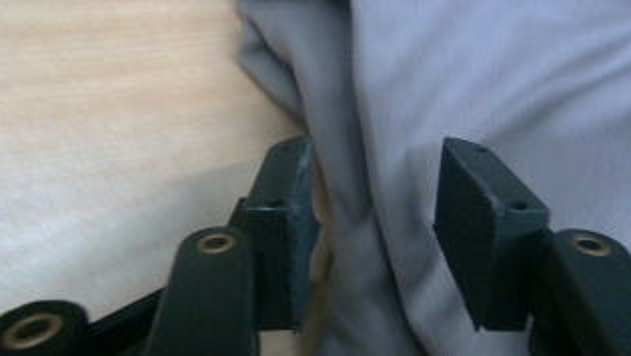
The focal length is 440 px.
Operator: What is the true 3D distance from the cloth located at <515, 71> to the point at <167, 109>?
[A] 55.9 cm
[B] 13.8 cm
[C] 27.8 cm
Robot: [B] 13.8 cm
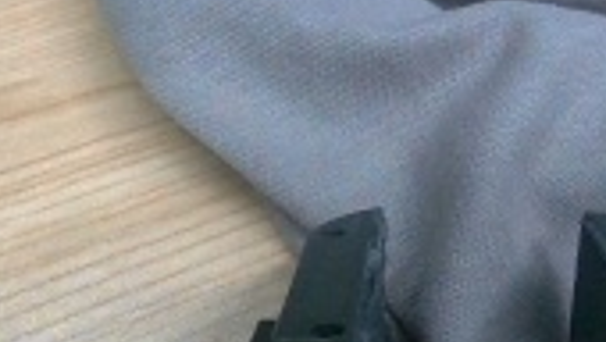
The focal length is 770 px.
Operator: What is the true 3D distance from the point at <269, 5> to the point at <254, 172>?
[A] 3.0 cm
[B] 8.3 cm
[C] 5.0 cm
[D] 1.8 cm
Robot: [A] 3.0 cm
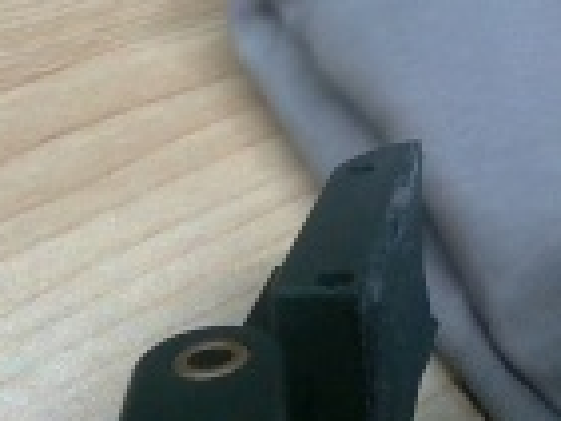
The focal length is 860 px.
Operator: What is the true 3D distance from the point at <29, 375> to the point at <93, 256>?
Robot: 1.9 cm
